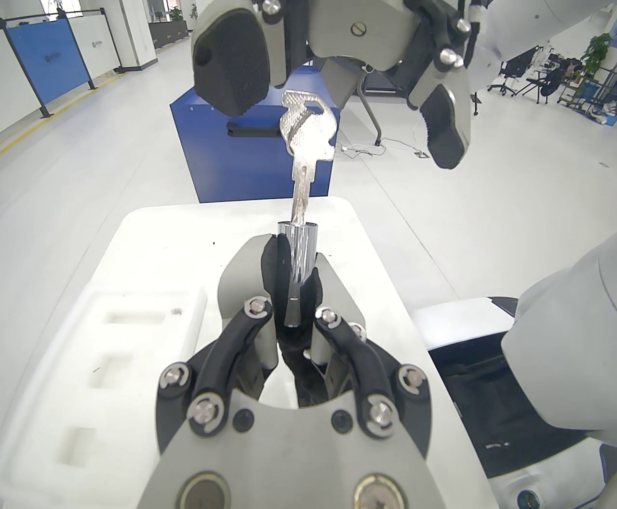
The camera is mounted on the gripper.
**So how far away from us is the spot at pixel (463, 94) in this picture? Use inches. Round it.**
Approximately 4 inches.

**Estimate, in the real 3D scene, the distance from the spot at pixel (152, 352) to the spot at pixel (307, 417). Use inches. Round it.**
Approximately 14 inches.

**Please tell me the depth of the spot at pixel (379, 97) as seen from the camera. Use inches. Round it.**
Approximately 149 inches.

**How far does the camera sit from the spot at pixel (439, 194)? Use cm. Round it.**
Approximately 187 centimetres.

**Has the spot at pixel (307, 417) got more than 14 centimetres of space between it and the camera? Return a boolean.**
False

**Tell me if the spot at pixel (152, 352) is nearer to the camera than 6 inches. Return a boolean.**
False

